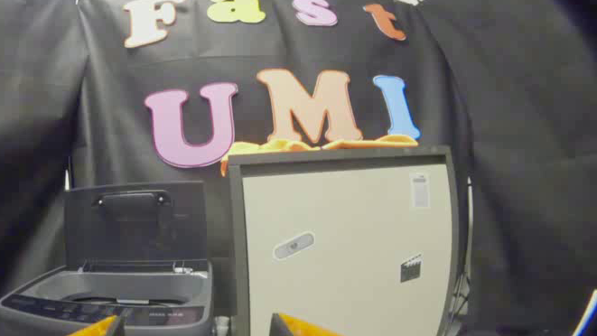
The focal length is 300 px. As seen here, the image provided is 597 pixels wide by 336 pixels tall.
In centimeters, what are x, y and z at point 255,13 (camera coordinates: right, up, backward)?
(-11.1, 69.8, -101.3)

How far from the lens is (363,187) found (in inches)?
16.22

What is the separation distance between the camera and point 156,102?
828 mm

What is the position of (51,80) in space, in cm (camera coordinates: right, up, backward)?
(-66.6, 32.1, -59.4)

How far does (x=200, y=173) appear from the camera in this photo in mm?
827

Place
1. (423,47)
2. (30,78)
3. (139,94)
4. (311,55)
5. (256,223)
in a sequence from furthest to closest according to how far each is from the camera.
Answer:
1. (423,47)
2. (311,55)
3. (139,94)
4. (30,78)
5. (256,223)

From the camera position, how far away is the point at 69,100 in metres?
0.671

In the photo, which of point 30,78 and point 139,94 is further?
point 139,94

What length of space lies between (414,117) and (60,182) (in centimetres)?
125.0

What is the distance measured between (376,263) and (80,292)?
58.2cm

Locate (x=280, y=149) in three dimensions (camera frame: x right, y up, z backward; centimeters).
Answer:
(-2.6, 3.2, -44.5)

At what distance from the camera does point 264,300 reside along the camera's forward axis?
33.9cm

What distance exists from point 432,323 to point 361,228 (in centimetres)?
26.4

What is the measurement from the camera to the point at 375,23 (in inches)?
47.12

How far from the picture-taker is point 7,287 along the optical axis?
37.4 centimetres

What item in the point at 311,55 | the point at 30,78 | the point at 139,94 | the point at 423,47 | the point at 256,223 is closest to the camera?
the point at 256,223

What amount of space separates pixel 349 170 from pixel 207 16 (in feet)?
3.050

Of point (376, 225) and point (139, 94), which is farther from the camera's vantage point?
point (139, 94)

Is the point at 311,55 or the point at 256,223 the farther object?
the point at 311,55

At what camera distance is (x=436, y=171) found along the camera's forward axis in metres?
0.462

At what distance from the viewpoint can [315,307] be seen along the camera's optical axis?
14.09 inches

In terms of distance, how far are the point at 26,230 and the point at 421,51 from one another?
171.2 cm

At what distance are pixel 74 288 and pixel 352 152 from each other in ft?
2.033
